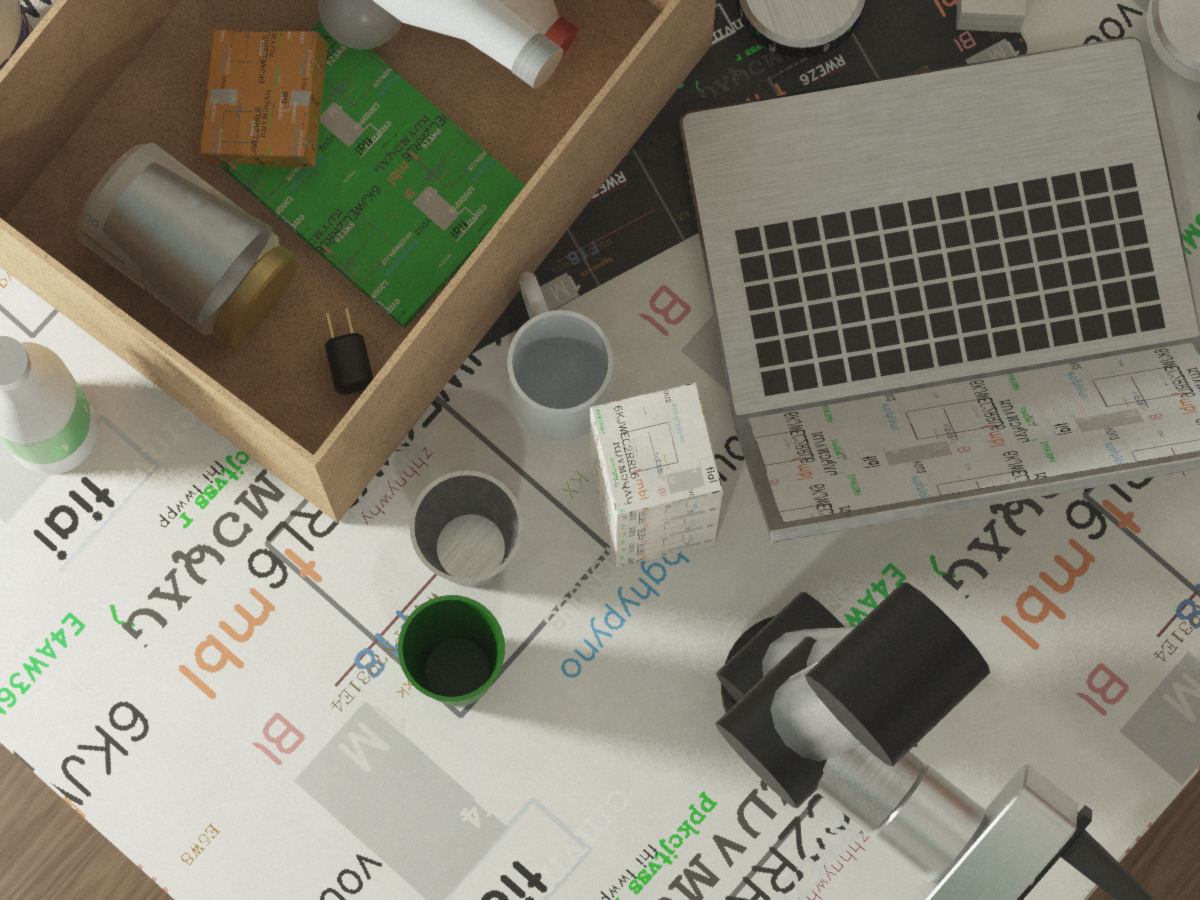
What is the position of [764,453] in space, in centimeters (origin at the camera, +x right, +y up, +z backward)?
(10.4, -0.2, -270.4)

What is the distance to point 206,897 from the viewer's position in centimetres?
273.1

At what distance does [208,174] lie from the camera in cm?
280.6

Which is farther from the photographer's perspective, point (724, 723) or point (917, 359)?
point (917, 359)

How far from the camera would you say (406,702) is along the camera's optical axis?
2.752 m

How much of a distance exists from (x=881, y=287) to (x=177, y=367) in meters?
0.480

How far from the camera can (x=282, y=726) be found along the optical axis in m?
2.750

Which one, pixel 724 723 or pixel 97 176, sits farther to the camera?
pixel 97 176

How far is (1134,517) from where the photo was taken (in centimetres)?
277.2

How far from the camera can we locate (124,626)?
2.761 meters

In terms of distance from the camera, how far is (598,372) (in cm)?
278.5

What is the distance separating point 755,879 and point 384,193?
50.3 cm

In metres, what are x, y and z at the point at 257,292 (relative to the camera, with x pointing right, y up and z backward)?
(-0.216, 0.100, -2.716)

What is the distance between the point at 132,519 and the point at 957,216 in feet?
1.867

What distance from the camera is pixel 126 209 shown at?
265.2 centimetres

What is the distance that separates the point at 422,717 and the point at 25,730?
0.254 m
